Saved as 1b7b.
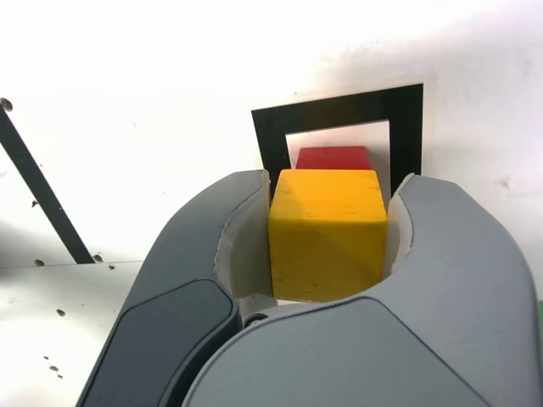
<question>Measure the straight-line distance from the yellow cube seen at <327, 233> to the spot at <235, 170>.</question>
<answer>About 12.4 centimeters</answer>
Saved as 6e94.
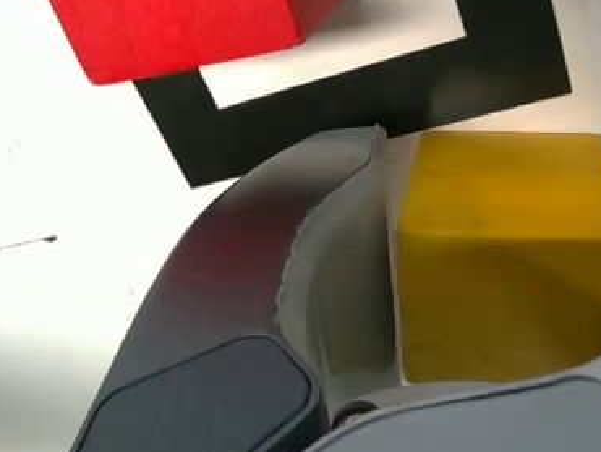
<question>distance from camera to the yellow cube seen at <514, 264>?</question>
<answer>About 10.8 centimeters</answer>
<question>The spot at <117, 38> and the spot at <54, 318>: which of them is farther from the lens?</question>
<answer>The spot at <54, 318></answer>
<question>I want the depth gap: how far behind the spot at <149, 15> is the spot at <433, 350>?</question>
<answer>About 2.2 centimeters</answer>
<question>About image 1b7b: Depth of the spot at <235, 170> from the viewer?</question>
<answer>About 22.2 centimeters</answer>
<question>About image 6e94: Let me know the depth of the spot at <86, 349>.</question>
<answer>About 21.9 centimeters</answer>
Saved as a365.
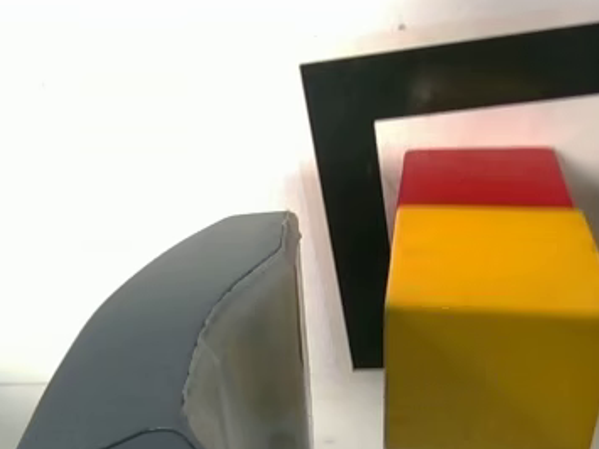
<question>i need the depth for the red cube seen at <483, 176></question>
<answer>About 16.7 centimeters</answer>
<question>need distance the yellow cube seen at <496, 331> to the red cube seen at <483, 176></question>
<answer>About 6.0 centimeters</answer>
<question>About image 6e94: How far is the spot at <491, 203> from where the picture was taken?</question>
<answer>About 11.4 centimeters</answer>
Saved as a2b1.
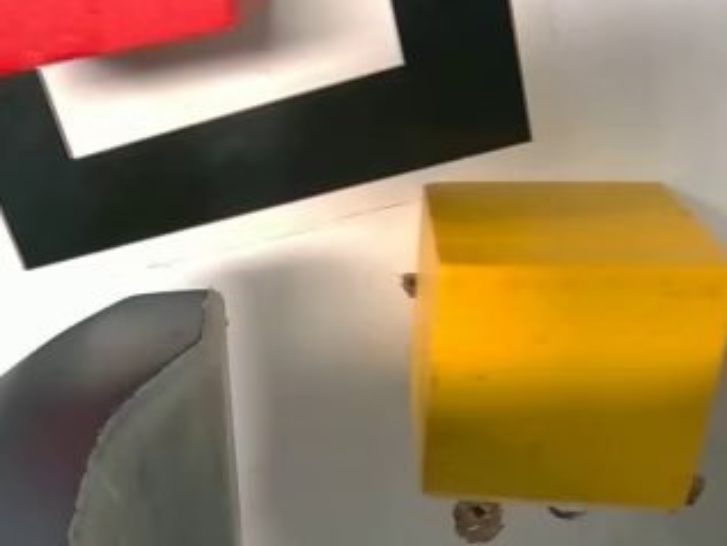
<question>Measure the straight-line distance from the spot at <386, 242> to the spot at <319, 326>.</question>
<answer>About 2.1 centimeters</answer>
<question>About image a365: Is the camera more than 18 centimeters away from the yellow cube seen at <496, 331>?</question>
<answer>No</answer>
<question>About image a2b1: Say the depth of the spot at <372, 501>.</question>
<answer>About 19.1 centimeters</answer>
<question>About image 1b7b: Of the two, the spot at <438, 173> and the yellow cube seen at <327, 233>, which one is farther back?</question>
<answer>The spot at <438, 173></answer>
